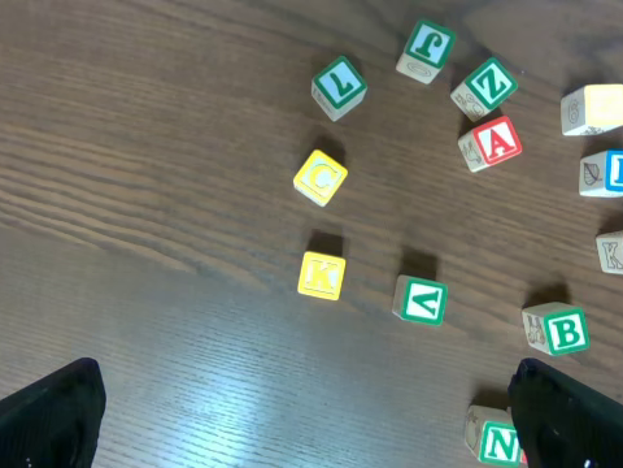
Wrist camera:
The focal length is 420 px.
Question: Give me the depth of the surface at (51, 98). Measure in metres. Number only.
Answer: 0.331

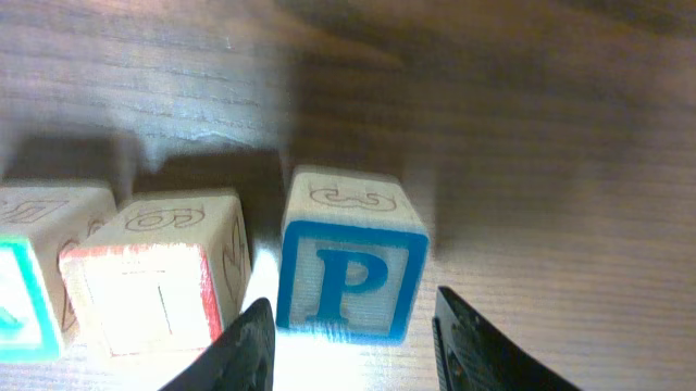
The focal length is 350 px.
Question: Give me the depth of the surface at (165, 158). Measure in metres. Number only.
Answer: 0.094

